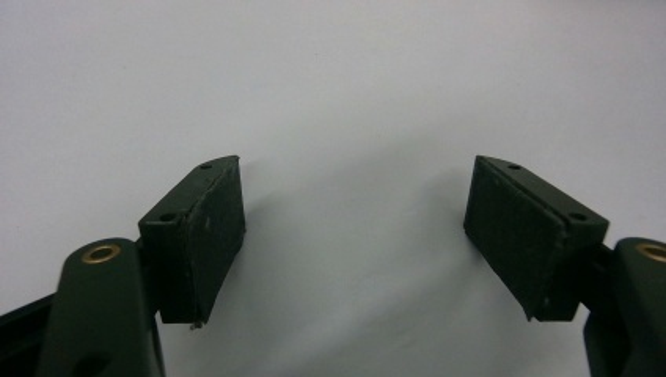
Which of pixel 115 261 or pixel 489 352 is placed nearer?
pixel 115 261

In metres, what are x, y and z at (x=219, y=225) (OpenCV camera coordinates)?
(-0.031, 0.010, 0.093)

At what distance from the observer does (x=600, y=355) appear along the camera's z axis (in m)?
0.069

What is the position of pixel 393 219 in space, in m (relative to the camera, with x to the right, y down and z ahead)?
(0.025, 0.013, 0.143)

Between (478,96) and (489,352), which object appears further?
(478,96)

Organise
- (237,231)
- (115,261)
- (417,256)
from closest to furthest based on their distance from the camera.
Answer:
(115,261) → (237,231) → (417,256)

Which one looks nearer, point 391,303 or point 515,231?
point 515,231

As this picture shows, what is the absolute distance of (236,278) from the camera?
0.437ft

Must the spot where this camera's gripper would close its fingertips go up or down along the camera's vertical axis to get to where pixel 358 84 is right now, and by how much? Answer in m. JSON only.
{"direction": "up", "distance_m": 0.052}

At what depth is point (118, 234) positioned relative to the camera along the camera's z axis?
0.137 metres

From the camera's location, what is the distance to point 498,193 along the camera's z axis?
96mm

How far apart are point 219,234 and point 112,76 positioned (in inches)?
4.65

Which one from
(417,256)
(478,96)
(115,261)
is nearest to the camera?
(115,261)

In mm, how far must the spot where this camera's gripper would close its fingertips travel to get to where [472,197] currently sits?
38

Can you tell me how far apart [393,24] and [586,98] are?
10.2cm

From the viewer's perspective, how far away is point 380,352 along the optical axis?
0.414 feet

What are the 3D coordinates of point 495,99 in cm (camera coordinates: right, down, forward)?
(7.8, -4.3, 16.3)

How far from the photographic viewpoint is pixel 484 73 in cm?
16.8

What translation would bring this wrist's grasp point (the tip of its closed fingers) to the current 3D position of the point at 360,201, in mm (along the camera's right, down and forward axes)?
(2, 4, 33)

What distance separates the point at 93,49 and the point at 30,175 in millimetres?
66

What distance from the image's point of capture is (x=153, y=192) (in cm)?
14.3

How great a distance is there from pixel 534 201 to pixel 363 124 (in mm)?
89

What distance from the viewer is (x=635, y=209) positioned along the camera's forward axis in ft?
0.481

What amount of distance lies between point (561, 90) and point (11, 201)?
251 mm

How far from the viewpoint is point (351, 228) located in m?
0.141

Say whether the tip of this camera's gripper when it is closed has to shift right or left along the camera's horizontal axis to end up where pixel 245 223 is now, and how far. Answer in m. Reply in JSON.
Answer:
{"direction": "left", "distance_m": 0.046}

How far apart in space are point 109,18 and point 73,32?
18 mm
